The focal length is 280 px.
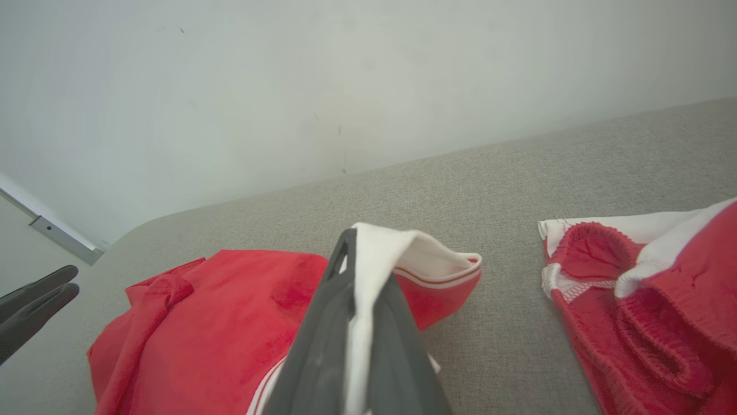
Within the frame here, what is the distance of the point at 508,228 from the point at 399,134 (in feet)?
1.05

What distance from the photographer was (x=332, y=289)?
0.08 meters

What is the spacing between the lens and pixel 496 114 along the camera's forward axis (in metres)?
0.46

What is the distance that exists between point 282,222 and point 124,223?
811 mm

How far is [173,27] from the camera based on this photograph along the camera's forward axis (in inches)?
17.34

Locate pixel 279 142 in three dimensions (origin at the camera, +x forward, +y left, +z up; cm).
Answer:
(56.3, 17.5, 12.7)

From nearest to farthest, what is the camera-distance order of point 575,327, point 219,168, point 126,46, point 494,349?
point 575,327 → point 494,349 → point 126,46 → point 219,168

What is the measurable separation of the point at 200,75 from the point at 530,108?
0.56 metres

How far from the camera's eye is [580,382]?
0.487 feet

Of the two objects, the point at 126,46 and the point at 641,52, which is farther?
the point at 126,46

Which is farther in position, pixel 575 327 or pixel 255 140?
pixel 255 140

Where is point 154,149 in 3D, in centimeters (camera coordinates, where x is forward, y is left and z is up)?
(62.3, 47.8, 12.7)

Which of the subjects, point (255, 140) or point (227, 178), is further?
point (227, 178)

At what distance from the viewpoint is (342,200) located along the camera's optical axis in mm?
348

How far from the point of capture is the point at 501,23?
0.38 metres

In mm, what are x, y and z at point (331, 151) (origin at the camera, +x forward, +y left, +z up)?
(559, 69, 107)

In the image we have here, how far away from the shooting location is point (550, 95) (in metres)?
0.42

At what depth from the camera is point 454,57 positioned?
0.41 m

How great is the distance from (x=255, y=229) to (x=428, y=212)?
0.725 feet

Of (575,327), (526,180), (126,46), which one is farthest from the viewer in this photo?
(126,46)

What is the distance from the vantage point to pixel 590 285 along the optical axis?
0.16 meters

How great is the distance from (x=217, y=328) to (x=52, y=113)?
2.601ft

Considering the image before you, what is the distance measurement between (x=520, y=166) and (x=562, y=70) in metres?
0.23
